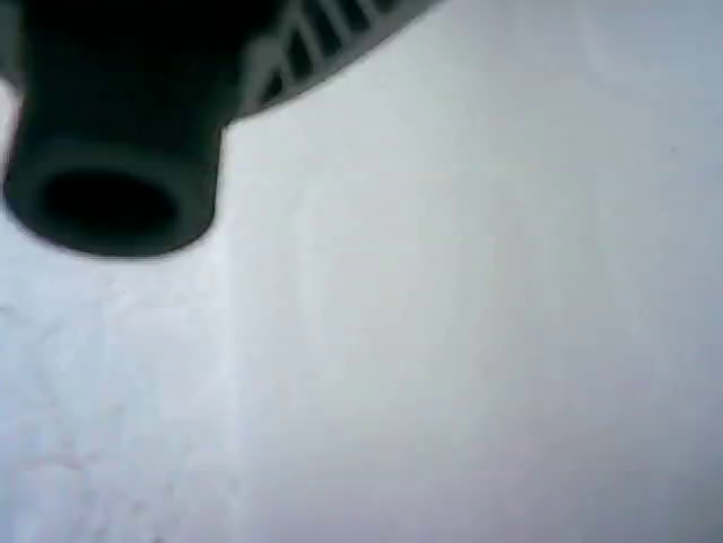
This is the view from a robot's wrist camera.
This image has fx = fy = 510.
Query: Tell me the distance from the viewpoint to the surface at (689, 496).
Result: 0.258 meters
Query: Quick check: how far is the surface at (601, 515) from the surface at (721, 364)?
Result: 0.097 meters
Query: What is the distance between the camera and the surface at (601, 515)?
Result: 0.265 meters
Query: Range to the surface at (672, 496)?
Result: 0.259 meters
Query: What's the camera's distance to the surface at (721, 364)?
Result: 0.238 meters
